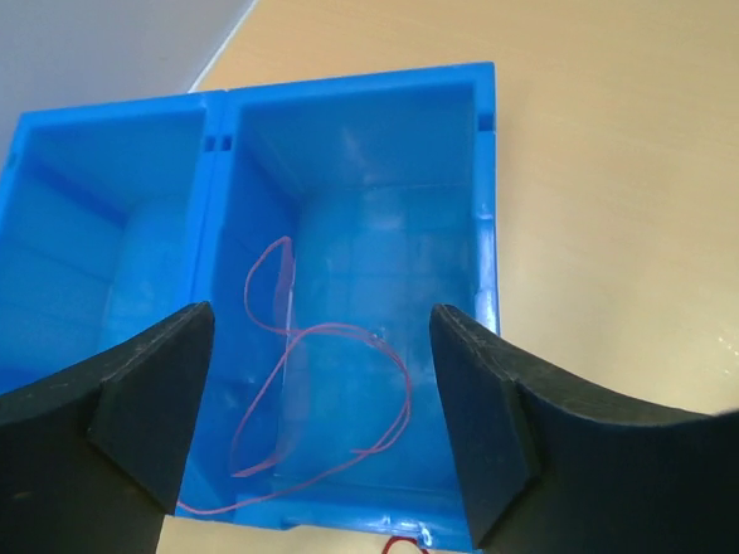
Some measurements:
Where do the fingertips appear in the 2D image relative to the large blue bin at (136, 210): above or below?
below
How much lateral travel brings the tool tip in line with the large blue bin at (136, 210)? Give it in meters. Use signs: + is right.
-0.159
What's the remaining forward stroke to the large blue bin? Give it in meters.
0.201
